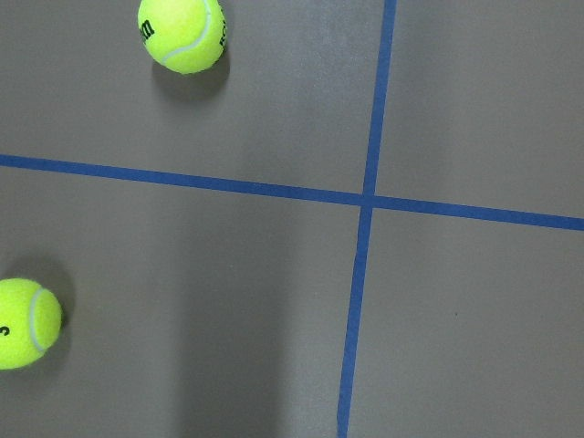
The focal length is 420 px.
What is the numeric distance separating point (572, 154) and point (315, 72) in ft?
0.728

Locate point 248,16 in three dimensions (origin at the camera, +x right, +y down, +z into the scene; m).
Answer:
(-0.038, -0.174, 0.364)

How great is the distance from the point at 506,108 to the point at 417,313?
18.5 centimetres

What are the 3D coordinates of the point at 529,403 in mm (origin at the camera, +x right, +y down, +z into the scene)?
(191, 150, 337)

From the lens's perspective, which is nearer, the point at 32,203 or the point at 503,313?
the point at 503,313

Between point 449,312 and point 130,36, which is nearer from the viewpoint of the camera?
point 449,312

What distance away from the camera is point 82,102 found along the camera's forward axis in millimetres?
370

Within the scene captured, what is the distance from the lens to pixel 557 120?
344 millimetres

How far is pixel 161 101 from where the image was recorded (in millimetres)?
366

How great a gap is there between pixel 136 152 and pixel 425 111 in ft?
0.817

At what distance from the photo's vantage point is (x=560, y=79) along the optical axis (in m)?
0.346

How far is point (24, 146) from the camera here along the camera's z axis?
37.2cm

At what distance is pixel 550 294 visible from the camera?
339 millimetres

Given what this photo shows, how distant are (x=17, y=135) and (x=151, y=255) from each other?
0.535 ft

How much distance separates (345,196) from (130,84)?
0.693 ft

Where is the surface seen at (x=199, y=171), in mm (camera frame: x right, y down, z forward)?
(-80, -40, 361)

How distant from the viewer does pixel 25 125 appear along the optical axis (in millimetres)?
373

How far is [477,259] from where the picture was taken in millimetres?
344

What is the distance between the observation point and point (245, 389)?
0.351m

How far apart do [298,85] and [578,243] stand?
0.264 m
